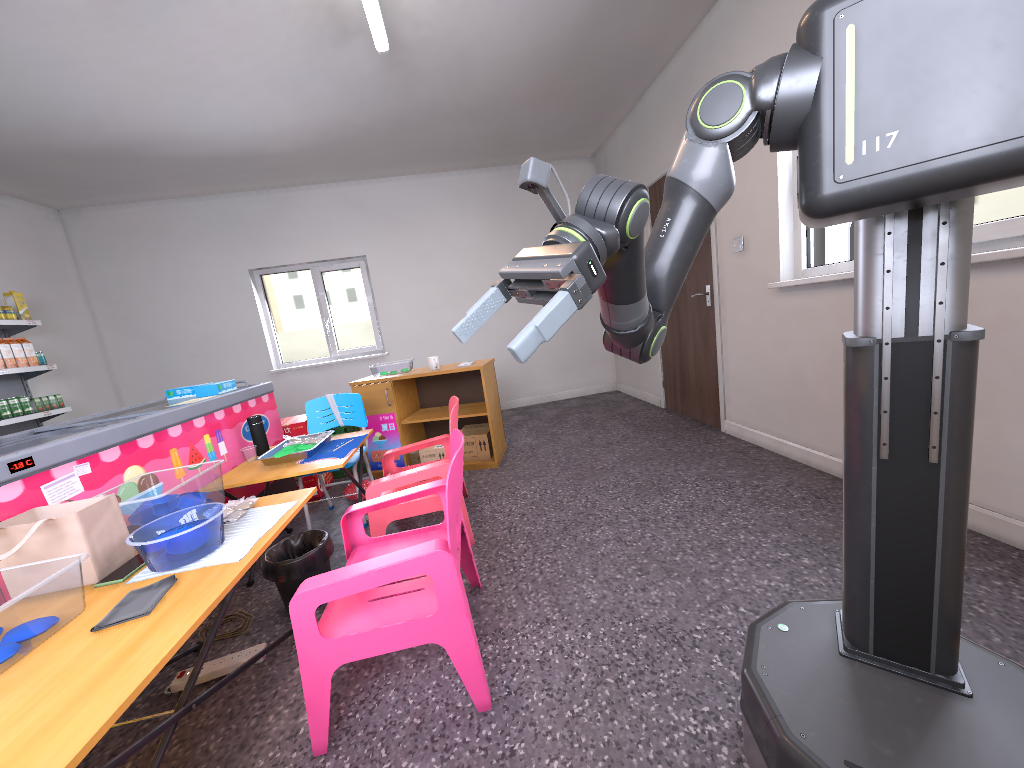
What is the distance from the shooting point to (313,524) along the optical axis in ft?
7.462

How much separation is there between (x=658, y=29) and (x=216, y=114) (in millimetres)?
2983

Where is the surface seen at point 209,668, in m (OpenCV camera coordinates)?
(-1.025, 0.964, 1.269)

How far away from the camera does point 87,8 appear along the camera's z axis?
5.596 feet

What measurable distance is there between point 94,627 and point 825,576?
206.3cm

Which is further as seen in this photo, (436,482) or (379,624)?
(436,482)

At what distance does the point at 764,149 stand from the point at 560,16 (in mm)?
1386

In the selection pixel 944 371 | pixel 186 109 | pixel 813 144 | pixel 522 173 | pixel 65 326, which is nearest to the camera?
pixel 522 173

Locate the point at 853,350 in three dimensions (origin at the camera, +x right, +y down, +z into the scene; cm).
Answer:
(61.4, -6.0, 67.3)

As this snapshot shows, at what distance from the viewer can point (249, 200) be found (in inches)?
150.37

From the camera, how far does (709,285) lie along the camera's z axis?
105.71 inches

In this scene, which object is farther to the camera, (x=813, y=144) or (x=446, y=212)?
(x=446, y=212)

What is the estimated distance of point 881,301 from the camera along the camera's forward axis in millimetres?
634

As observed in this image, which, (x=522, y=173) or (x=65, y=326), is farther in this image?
(x=65, y=326)

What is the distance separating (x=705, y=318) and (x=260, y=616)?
10.268 feet

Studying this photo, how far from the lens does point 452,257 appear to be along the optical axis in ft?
13.691

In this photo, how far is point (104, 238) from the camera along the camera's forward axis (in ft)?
12.123

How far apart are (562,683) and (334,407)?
1.941 m

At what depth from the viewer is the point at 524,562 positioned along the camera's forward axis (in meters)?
1.631

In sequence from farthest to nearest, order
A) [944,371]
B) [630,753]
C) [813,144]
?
[630,753] → [944,371] → [813,144]

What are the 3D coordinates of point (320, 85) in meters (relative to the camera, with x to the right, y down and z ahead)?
(-1.242, -1.936, 2.429)

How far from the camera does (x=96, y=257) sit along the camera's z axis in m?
3.709

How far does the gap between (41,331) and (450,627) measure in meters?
4.730
